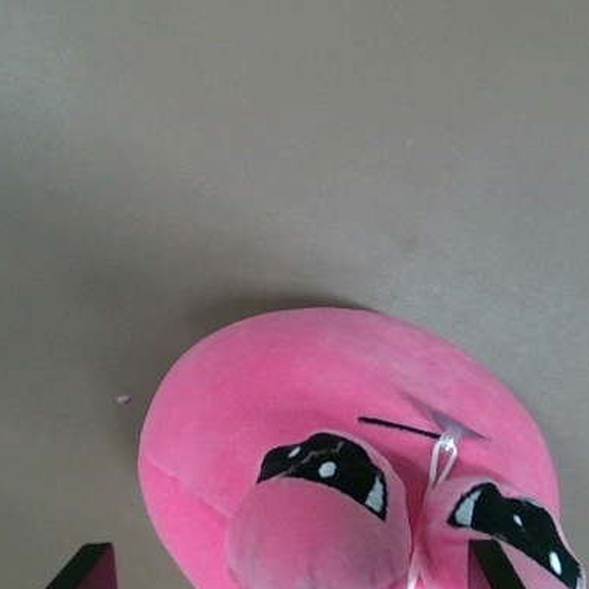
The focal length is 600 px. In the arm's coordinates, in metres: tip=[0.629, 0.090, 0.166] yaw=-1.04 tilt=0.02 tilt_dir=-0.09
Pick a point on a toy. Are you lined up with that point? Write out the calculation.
Toy: pixel (329, 503)
Spot straight below the gripper: (292, 552)
Gap right in the picture ≈ 0.010 m
Gap up in the picture ≈ 0.016 m
Picture right, in the arm's axes = (cos(yaw), sin(yaw)) = (cos(-1.04), sin(-1.04)) = (0.506, -0.862)
Picture up, in the arm's axes = (-sin(yaw), cos(yaw)) = (0.862, 0.506)
Move = gap right * picture right + gap up * picture up = 0.010 * (0.506, -0.862) + 0.016 * (0.862, 0.506) = (0.019, -0.001) m
New position = tip + move = (0.629, 0.090) + (0.019, -0.001) = (0.648, 0.089) m
Distance to move = sqrt(0.019^2 + (-0.001)^2) = 0.019 m
Lined up (within 0.02 m)? 0.019 < 0.02, so yes
